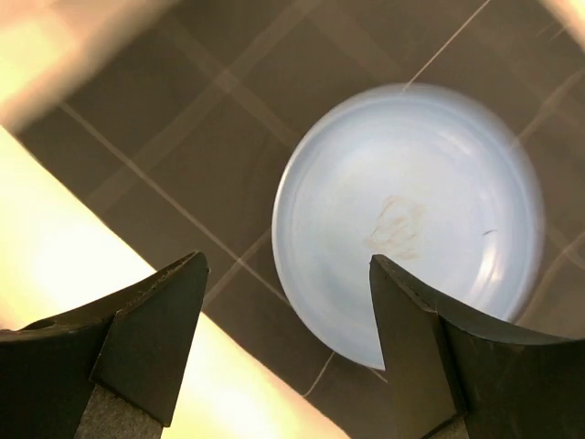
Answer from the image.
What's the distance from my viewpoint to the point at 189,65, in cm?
roughly 25.9 cm
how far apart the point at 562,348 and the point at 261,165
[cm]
roughly 23.9 cm
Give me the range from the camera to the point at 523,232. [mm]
roughly 275 mm
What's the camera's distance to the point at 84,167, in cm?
roughly 24.6 cm
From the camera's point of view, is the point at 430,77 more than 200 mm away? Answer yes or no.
yes
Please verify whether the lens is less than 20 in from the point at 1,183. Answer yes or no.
yes
